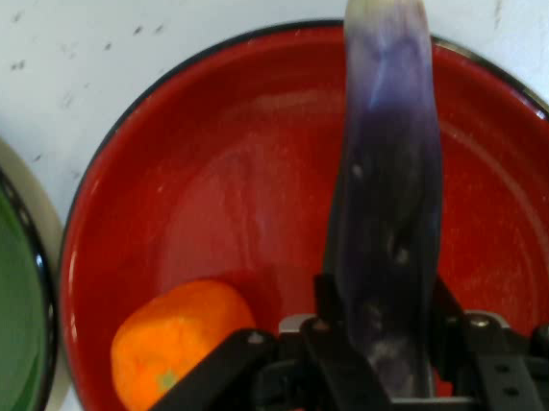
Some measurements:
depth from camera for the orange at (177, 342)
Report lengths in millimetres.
approximately 244 mm

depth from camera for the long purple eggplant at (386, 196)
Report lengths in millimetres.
approximately 159 mm

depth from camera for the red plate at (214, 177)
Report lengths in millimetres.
approximately 282 mm

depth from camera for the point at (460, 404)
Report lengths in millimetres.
approximately 109 mm

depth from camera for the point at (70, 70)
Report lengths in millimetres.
approximately 302 mm

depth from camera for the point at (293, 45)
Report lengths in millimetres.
approximately 244 mm

